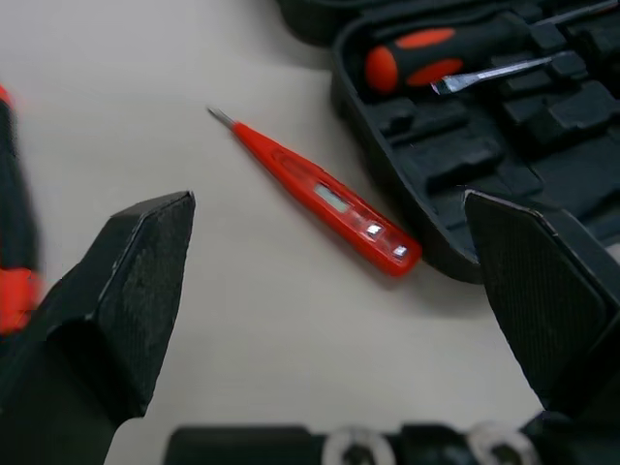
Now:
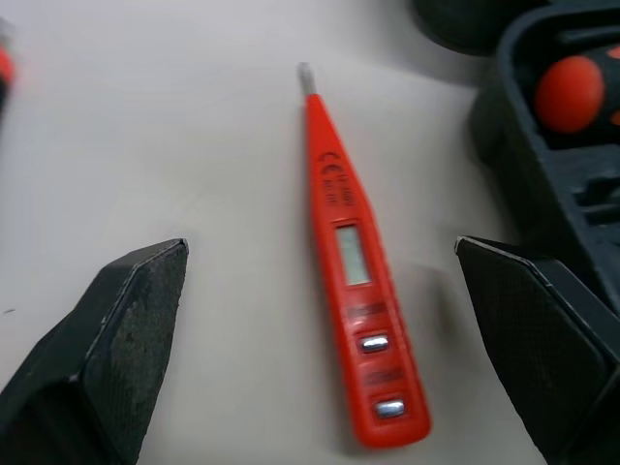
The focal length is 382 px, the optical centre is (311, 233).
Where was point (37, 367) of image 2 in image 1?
on the gripper
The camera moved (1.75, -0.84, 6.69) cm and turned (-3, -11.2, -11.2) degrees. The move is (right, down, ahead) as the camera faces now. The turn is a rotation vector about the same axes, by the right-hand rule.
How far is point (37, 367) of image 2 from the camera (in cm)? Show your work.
In image 1: it moves with the camera, so can't triangulate
Estimated depth ≈ 5.5 cm
